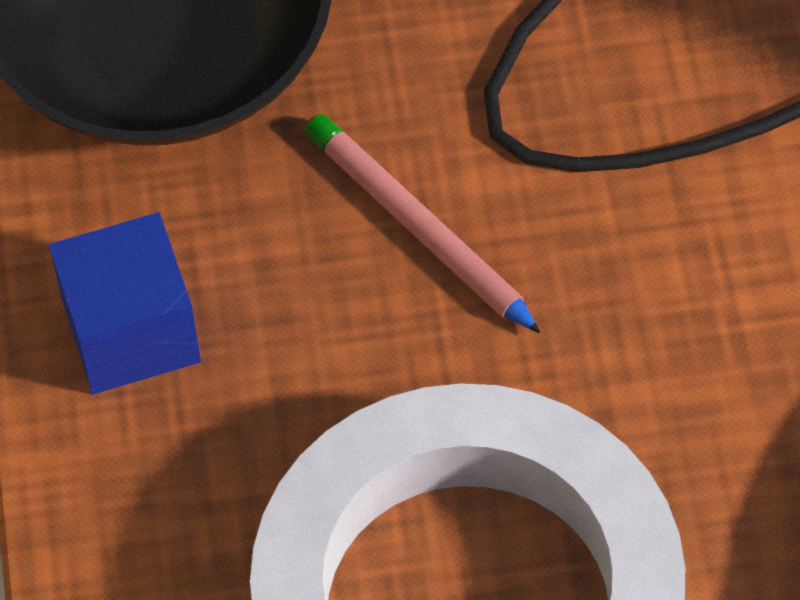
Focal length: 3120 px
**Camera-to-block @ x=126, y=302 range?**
About 33.5 inches.

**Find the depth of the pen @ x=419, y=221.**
About 35.1 inches.

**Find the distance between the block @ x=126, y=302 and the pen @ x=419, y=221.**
About 3.6 inches.

